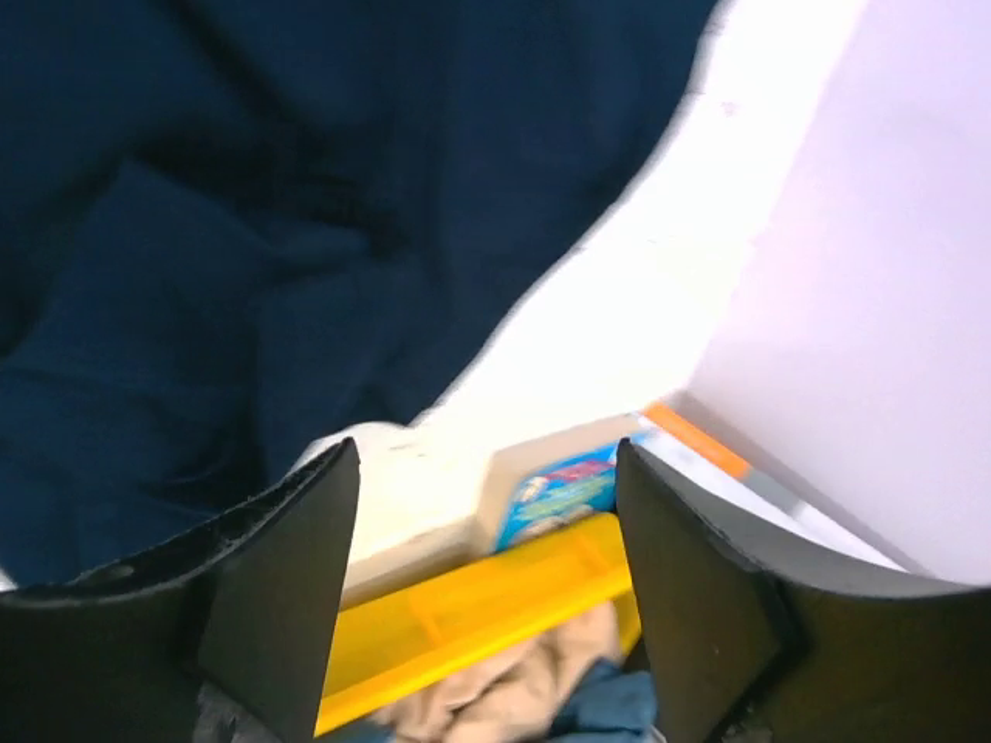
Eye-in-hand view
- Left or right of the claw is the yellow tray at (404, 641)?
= left
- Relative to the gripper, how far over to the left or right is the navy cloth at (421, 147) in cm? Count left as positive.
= 2.4
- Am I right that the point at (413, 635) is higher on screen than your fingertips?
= no
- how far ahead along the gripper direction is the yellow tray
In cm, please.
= 2.2
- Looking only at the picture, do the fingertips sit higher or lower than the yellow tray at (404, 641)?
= higher
